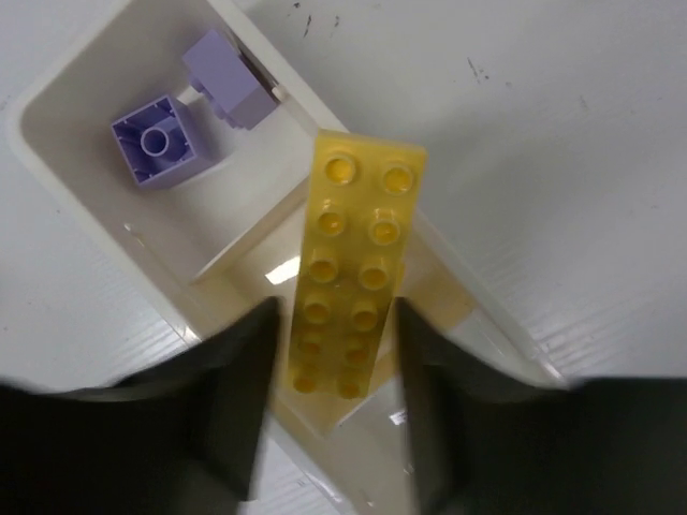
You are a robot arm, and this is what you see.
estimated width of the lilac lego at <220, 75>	2.2 cm
